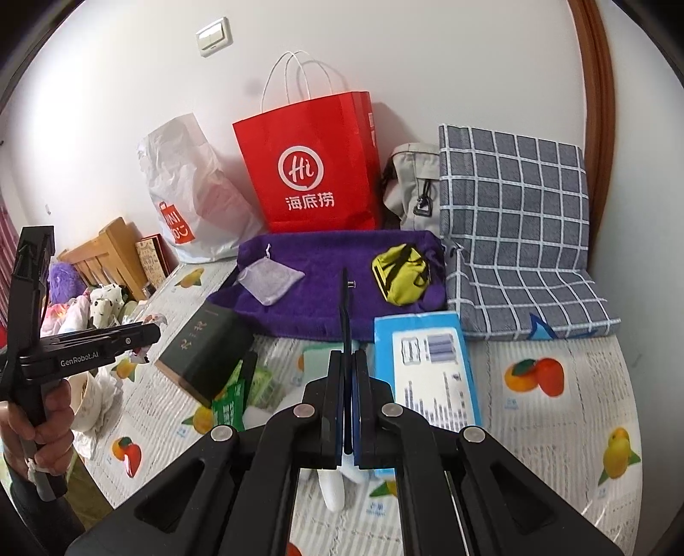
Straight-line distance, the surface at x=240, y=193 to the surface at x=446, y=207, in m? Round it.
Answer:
0.41 m
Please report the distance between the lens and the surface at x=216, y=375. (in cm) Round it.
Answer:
28 cm
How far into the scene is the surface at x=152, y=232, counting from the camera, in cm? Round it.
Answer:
77 cm
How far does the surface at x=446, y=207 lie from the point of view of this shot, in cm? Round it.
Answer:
34 cm
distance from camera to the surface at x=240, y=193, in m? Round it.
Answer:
0.50 m
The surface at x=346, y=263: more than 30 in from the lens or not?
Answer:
No
